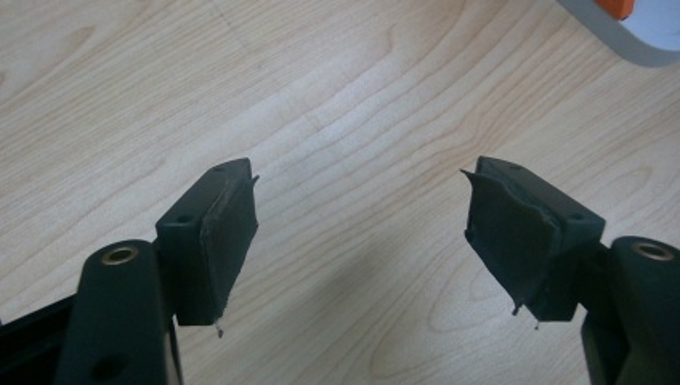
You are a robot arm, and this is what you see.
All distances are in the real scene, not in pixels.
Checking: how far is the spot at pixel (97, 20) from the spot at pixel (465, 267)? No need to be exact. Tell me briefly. roughly 9 in
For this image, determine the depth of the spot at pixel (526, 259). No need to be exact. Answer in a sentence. The depth is 3 in.
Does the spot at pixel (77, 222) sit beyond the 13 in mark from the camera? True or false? false
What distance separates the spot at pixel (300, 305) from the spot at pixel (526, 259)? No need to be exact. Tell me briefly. Looks like 4 in.
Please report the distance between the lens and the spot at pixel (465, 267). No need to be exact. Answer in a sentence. I'd estimate 6 in.
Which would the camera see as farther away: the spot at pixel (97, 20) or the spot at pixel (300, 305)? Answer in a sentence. The spot at pixel (97, 20), it's more distant.
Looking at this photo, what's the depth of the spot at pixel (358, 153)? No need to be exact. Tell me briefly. Depth: 6 in.
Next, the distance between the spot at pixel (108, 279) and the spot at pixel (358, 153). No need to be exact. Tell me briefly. Approximately 5 in.
